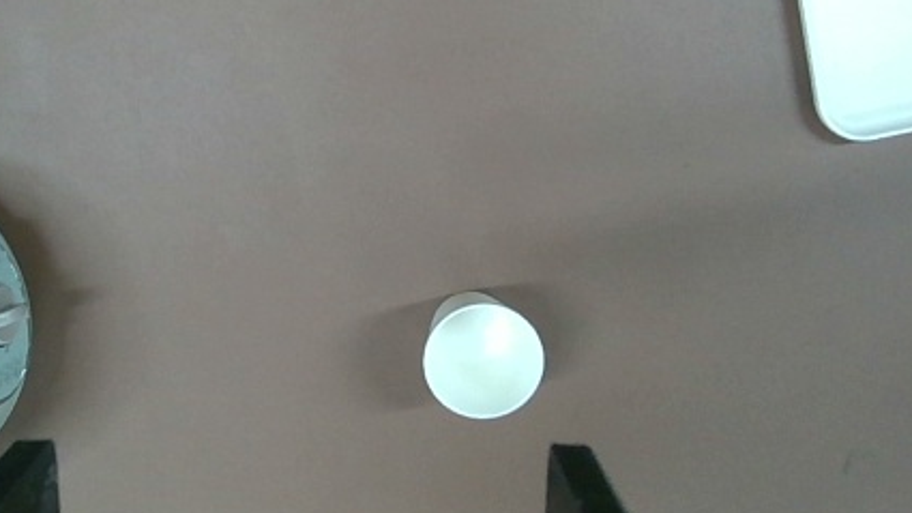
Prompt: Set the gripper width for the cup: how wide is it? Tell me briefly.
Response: Close to 75 millimetres.

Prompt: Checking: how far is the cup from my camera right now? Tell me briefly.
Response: Approximately 538 millimetres.

